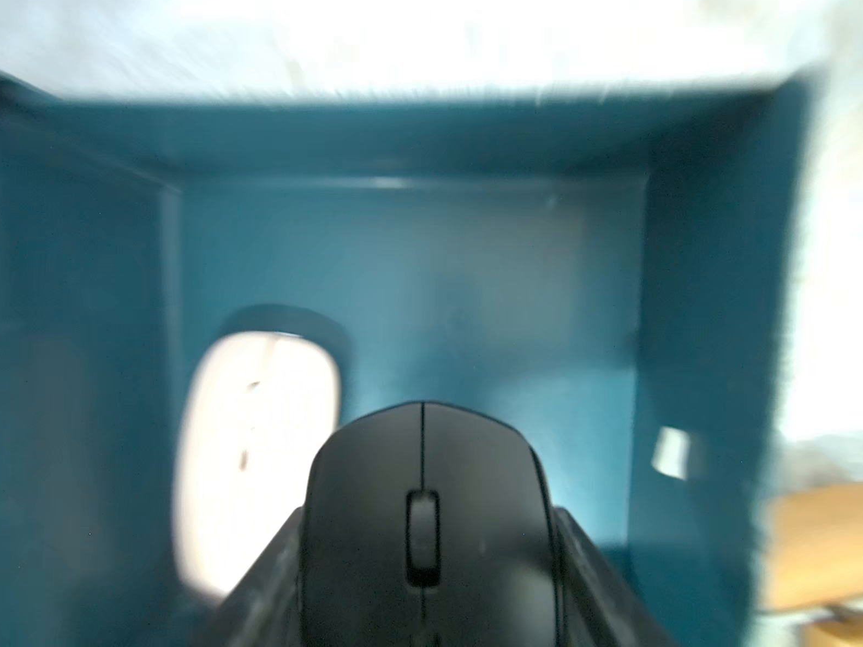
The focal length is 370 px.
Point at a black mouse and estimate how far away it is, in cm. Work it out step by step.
Location: (429, 561)
Edges: (301, 524), (553, 524)
Apparent size = 553 - 301 = 252 px
Physical size ≈ 5.0 cm
Depth = focal length · physical size / apparent size = 370 · 5.0 / 252 = 7.3 cm
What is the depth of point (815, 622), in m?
0.137
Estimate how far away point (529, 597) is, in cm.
6.5
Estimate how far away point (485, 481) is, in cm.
7.5
